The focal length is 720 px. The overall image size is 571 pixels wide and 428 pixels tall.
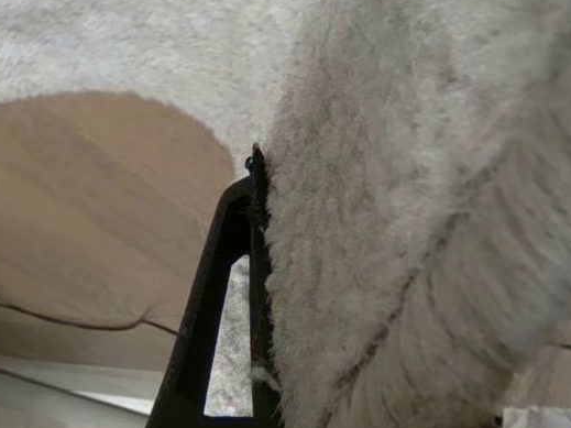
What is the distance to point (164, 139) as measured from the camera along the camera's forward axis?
506mm

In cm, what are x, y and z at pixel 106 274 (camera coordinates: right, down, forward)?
(-21.8, 7.2, 85.1)

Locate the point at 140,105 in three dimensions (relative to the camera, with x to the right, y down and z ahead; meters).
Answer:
(-0.096, -0.072, 0.465)

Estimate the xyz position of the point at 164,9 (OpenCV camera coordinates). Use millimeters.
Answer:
(-62, -104, 360)

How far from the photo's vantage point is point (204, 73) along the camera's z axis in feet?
1.344

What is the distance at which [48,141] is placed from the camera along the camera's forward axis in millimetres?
542

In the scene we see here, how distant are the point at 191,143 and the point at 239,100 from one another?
0.269 feet

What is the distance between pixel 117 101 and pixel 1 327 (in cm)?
95.0

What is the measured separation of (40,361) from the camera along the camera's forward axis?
5.227ft

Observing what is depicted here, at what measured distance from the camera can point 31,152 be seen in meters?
0.564

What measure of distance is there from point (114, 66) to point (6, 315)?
0.878 m

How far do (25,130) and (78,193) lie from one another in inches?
4.32

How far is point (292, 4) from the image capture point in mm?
344

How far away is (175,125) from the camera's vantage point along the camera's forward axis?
1.595 feet

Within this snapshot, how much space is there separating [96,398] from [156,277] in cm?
132.3

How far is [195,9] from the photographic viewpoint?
1.171 feet

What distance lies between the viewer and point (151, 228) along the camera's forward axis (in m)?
0.682

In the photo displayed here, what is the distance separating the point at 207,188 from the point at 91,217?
164mm
